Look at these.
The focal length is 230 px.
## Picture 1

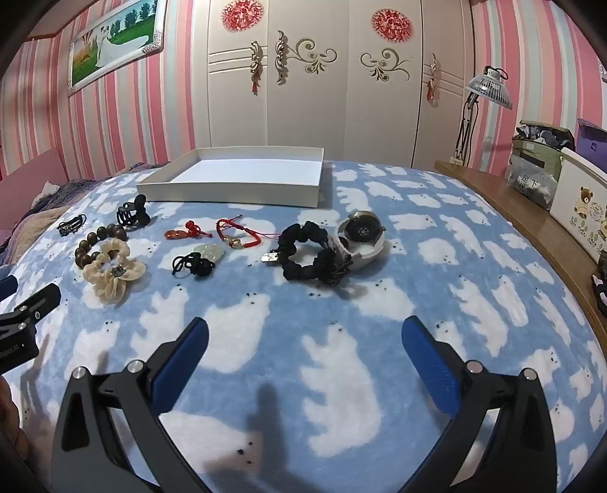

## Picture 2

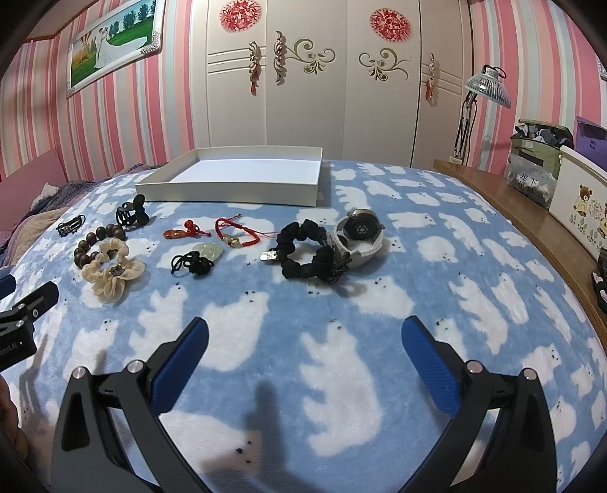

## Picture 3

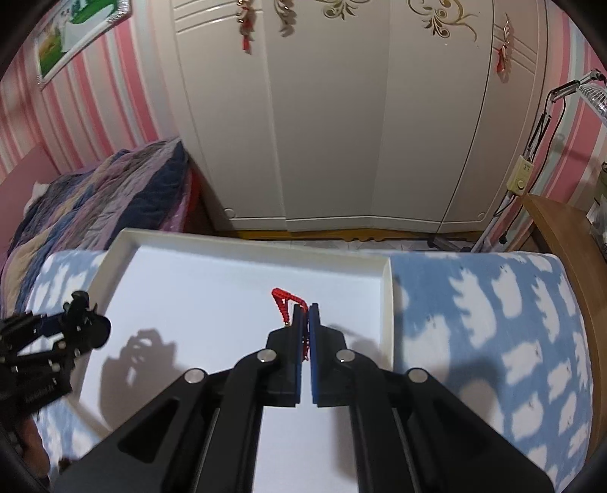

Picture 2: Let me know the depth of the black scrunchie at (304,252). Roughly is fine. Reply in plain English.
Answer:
Depth: 25 centimetres.
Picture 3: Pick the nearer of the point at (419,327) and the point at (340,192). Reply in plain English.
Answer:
That's the point at (419,327).
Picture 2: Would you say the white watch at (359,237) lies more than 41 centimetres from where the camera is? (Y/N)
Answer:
N
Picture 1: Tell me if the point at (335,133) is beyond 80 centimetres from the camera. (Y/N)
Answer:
Y
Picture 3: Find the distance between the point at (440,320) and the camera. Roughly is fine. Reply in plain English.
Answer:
About 20 centimetres.
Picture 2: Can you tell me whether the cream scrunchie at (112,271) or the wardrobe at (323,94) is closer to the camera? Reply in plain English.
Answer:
Should be the cream scrunchie.
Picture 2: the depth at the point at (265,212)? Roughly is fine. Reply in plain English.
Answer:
Somewhere near 32 centimetres.
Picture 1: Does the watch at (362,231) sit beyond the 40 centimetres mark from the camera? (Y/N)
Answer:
N
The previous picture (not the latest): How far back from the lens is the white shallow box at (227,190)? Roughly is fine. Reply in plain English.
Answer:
It's about 33 centimetres away.
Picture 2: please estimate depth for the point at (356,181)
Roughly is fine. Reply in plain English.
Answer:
About 43 centimetres from the camera.
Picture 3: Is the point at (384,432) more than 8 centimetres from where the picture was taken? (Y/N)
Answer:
N
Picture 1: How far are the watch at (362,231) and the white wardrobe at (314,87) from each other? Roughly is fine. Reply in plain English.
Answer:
I'd say 106 centimetres.
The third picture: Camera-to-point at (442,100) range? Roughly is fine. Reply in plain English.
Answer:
62 centimetres from the camera.
